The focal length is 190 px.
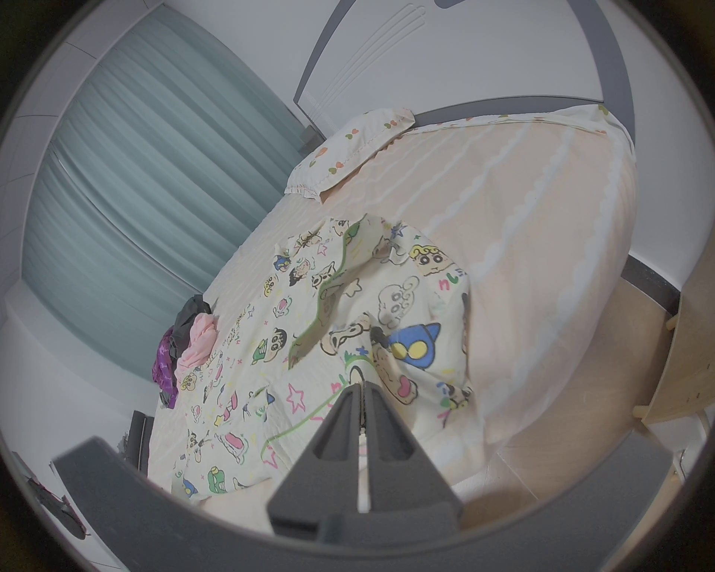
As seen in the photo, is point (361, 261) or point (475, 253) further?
point (361, 261)

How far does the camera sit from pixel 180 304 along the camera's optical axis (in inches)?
55.17

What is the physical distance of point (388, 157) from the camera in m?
0.424

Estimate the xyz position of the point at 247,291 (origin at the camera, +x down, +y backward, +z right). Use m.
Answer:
(0.015, -0.481, -0.300)

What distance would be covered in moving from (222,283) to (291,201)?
0.552m

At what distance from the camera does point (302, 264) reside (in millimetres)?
329

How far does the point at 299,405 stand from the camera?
0.125 metres

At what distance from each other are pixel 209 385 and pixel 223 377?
10.3 centimetres

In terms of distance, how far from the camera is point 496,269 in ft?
0.453

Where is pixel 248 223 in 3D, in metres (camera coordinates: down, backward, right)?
(-0.525, -1.429, -0.905)

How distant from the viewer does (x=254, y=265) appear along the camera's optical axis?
58.7 cm

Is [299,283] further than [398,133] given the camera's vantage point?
No

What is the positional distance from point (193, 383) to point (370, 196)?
59.5cm

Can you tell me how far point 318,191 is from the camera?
1.520 ft

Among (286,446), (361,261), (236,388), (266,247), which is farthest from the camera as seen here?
(266,247)

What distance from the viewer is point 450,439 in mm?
97

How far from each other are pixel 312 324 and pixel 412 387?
0.371 ft

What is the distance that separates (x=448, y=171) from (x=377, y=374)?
29.6cm

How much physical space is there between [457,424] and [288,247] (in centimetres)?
39.8

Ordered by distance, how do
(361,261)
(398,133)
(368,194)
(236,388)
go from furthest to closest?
(398,133) → (368,194) → (236,388) → (361,261)

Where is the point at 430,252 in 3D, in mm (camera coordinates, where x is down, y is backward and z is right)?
(-32, -176, 70)

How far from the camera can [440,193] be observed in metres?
0.232

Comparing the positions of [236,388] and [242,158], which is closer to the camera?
[236,388]
